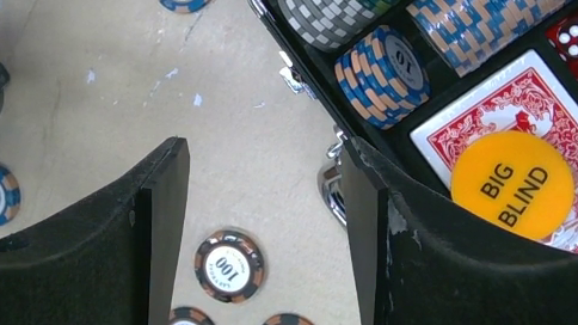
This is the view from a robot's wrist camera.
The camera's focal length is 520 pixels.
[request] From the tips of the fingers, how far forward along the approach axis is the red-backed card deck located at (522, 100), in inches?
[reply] 2 in
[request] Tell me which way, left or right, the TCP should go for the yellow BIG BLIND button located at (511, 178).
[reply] right
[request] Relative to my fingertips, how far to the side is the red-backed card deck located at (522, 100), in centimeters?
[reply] right: 11 cm
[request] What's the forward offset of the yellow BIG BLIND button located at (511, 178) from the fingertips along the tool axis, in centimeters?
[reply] 3 cm
